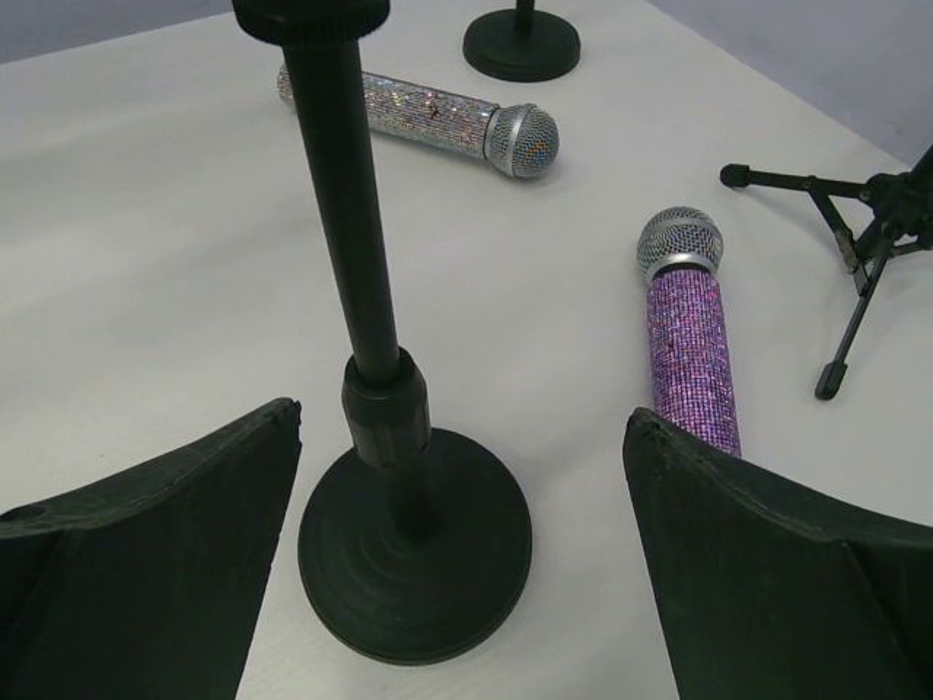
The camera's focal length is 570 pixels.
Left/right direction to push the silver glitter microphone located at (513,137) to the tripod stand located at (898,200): right.
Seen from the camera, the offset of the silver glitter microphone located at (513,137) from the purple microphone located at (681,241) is 9.2 centimetres left, 8.3 centimetres up and 6.3 centimetres forward.
